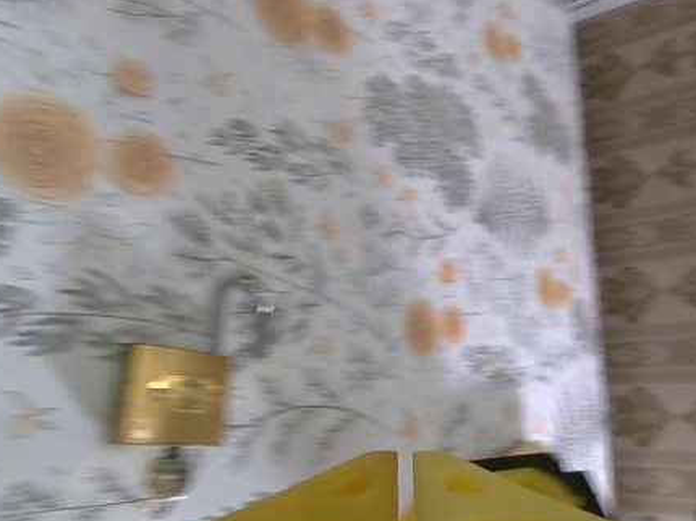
### Distance, pixel (76, 151) to pixel (272, 138) in millimetres? Tell me briefly.
Straight line: 111 mm.

### Distance, pixel (191, 486) to pixel (332, 453) in millimetres? Tell me briefly.
Straight line: 91 mm.

### Distance, pixel (431, 369) to pixel (366, 60) in millimetres? Tell me briefly.
Straight line: 214 mm.

### please estimate depth for pixel (272, 138)
In millimetres, please. Answer in a sentence.
It's 348 mm away.

### Depth to pixel (76, 151), please. In millimetres, please. Tell me briefly.
263 mm from the camera.

### Which has the lower depth value, pixel (431, 369) or pixel (332, 453)? Answer in a sentence.
That would be pixel (332, 453).

